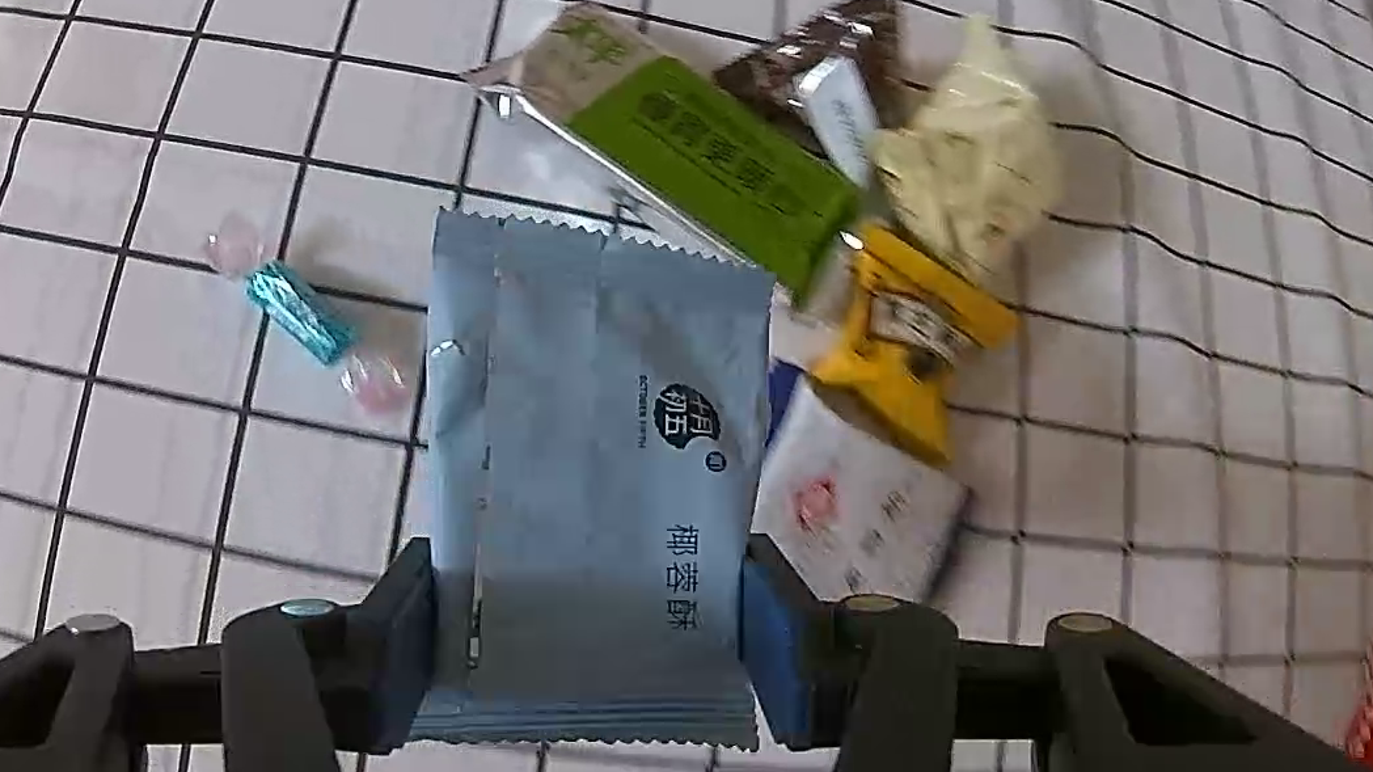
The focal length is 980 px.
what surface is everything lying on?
It's a white cloth with a black grid pattern.
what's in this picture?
A black gripper holds a pale blue snack packet above a cloth with several other wrapped snacks and candies on it.
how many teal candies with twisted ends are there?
just one
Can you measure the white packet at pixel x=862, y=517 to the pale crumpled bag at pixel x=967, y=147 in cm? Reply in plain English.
It's about 10.8 cm.
